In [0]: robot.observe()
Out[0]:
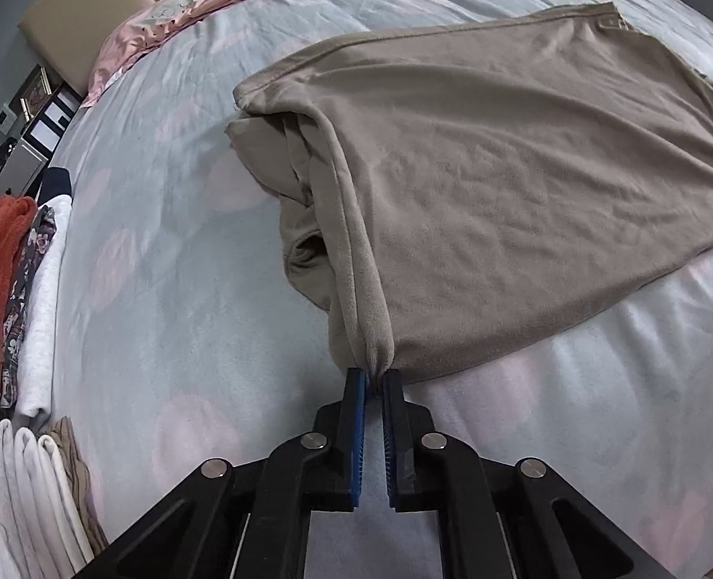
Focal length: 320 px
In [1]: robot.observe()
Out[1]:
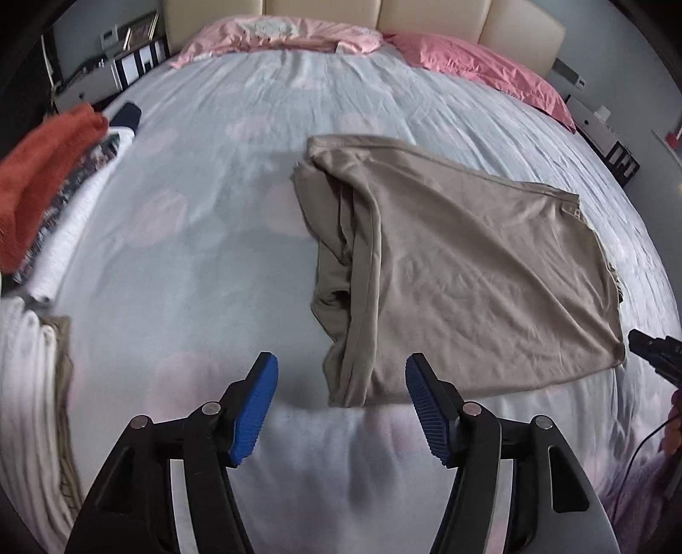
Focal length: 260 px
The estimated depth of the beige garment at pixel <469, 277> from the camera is 19.8 cm.
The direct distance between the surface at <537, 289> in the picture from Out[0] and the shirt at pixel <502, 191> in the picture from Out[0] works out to 4.8 cm.
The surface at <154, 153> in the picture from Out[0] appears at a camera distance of 26.4 cm.
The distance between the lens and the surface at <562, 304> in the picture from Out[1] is 19.8 cm.
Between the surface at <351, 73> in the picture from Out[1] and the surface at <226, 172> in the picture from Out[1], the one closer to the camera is the surface at <226, 172> in the picture from Out[1].
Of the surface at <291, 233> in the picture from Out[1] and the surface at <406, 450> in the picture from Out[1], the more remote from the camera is the surface at <291, 233> in the picture from Out[1].
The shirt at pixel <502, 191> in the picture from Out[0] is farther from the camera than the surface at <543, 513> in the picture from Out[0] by 8.5 cm.
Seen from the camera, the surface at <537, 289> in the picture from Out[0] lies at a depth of 11.5 cm.
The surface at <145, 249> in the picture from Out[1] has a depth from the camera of 18.8 cm.
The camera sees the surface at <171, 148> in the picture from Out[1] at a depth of 26.2 cm.
